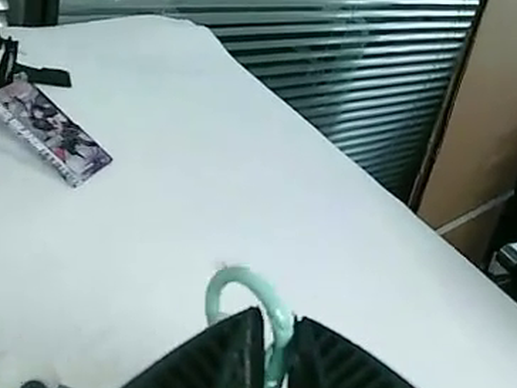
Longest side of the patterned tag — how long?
Best guess, 10.3 centimeters.

